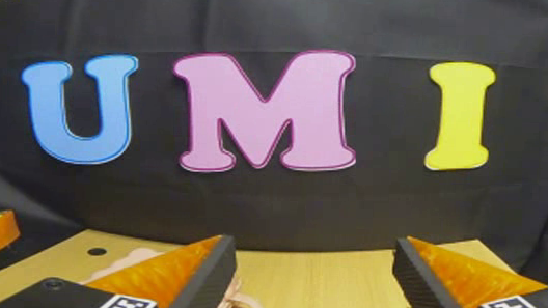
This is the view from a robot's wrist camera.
- Distance of the point at column 214, row 4 from the lens? Use a full sentence.
- The image puts the point at column 214, row 4 at a depth of 57.9 centimetres.
- Could you check if the point at column 121, row 135 is closer to the camera than 40 centimetres? True or false?
- false
- Distance of the point at column 370, row 107 relative to the point at column 168, row 33? Use a full sentence.
- The Euclidean distance from the point at column 168, row 33 to the point at column 370, row 107 measures 46.5 centimetres.
- Is the separation between the point at column 292, row 134 and the camera under 100 centimetres? True or false?
- true
- So how far away from us is the point at column 413, row 59 in this picture? Use a full sentence.
- From the lens, the point at column 413, row 59 is about 57.6 centimetres away.
